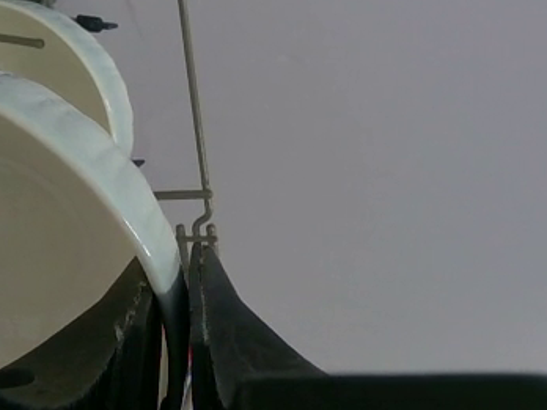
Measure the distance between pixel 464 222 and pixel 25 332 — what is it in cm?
36.5

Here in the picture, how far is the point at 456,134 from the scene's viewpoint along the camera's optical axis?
0.456 metres

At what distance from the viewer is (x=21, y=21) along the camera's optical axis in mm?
254

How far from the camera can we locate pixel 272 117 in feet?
1.550

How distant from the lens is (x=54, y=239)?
0.521 feet

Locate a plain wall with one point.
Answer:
(448, 109)

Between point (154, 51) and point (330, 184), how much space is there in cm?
17.0

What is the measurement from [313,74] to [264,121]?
0.050 m

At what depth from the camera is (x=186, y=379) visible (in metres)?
0.072

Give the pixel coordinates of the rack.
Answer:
(183,30)

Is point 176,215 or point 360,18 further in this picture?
point 176,215

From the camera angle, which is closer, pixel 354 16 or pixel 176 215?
pixel 354 16

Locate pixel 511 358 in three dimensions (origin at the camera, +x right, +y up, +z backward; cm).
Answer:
(17.5, -11.3, -48.7)

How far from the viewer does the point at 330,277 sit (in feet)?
1.622

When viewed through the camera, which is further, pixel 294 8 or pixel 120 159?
pixel 294 8

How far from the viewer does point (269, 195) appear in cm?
48.6

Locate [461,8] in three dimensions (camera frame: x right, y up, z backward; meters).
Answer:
(0.128, 0.135, -0.437)

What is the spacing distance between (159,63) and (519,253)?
0.986 ft

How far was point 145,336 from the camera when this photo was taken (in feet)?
0.303
